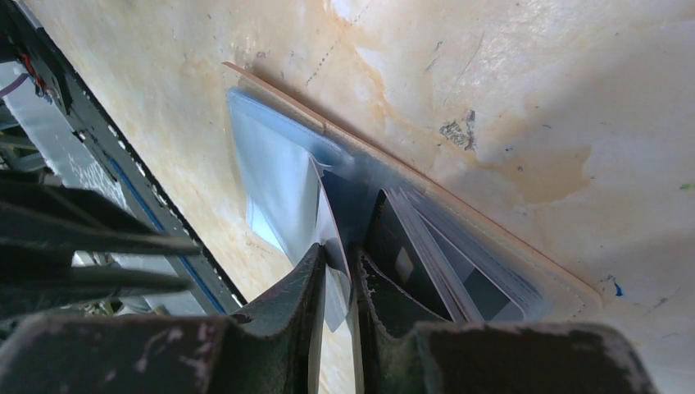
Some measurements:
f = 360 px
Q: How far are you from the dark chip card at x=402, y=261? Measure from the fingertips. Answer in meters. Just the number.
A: 0.040
